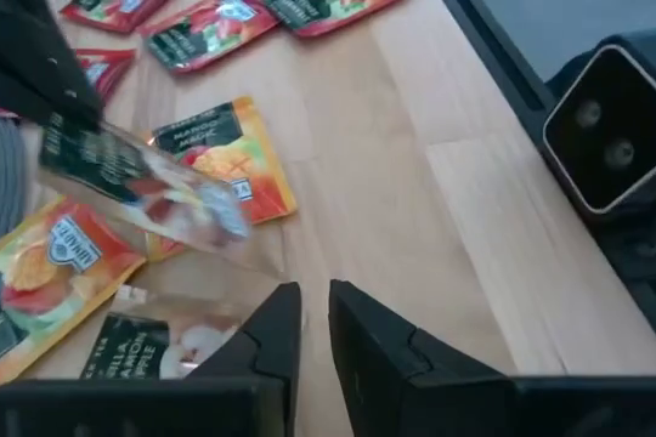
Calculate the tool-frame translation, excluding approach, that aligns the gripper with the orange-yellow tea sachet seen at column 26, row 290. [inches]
It's 4.4 inches left and 1.0 inches down in the gripper's frame.

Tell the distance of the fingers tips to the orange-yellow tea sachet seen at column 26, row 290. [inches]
Close to 4.8 inches.

